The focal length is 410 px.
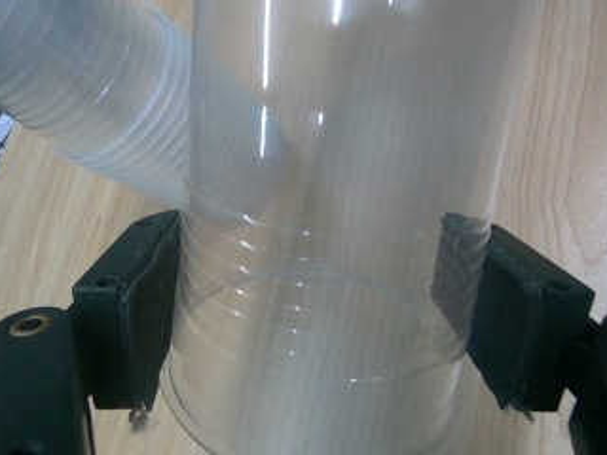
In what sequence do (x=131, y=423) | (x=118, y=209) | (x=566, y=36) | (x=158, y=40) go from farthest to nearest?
(x=118, y=209)
(x=131, y=423)
(x=566, y=36)
(x=158, y=40)

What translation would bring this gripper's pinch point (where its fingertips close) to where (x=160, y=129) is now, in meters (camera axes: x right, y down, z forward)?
(-0.055, -0.045, 0.039)

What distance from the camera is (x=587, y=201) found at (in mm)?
159

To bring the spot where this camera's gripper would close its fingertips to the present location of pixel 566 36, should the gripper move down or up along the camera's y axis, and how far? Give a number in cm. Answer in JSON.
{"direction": "up", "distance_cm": 8.7}

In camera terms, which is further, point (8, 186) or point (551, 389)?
point (8, 186)

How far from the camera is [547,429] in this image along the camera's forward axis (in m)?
0.142

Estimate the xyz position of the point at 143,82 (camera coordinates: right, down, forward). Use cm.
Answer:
(-5.7, -5.2, 14.3)

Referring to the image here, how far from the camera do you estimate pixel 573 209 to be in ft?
0.525

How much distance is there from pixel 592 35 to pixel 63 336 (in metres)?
0.213

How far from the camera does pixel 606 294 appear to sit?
0.148m

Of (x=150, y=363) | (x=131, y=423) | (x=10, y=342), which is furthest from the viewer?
(x=131, y=423)

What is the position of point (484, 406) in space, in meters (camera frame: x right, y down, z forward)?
(0.065, 0.065, 0.153)

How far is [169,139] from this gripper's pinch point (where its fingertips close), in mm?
81

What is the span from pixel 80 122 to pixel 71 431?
123 mm

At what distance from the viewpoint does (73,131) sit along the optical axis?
0.464 feet

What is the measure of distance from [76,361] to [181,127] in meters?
0.117

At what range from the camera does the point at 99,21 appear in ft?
0.421

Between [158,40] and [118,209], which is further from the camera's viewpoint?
[118,209]

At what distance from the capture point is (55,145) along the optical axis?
151 mm

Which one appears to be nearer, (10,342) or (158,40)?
(10,342)

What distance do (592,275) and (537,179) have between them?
0.134 feet

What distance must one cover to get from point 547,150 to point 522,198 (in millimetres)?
21

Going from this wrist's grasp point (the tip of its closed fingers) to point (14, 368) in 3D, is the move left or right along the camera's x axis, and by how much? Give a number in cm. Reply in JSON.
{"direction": "left", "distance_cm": 4.1}

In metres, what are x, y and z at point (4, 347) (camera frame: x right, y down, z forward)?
(-0.045, 0.018, 0.058)

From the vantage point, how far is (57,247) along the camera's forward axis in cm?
30.0

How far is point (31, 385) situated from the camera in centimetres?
5.1
